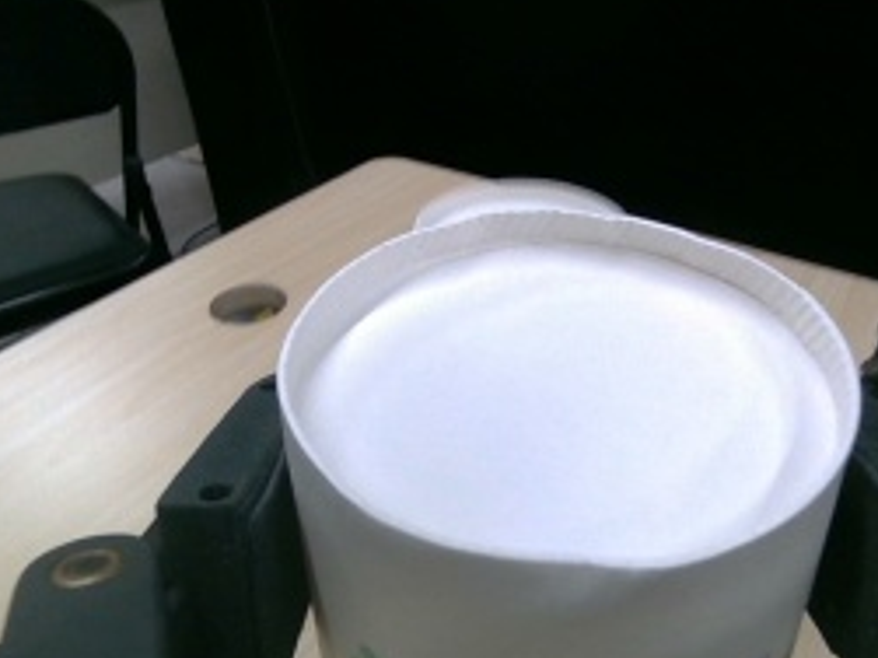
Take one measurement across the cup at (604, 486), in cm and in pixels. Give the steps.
Actual size ≈ 5.0 cm
Endpoints: (295, 486), (837, 486)
Apparent size = 837 − 295 = 542 px
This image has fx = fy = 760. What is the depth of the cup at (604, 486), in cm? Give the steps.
Depth = focal length × actual size ÷ apparent size = 760 × 5.0 ÷ 542 = 7.0 cm
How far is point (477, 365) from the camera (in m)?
0.083
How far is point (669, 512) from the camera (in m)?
0.068
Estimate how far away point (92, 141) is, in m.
1.649
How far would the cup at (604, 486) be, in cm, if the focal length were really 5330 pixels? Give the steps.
Depth = focal length × actual size ÷ apparent size = 5330 × 5.0 ÷ 542 = 49.2 cm
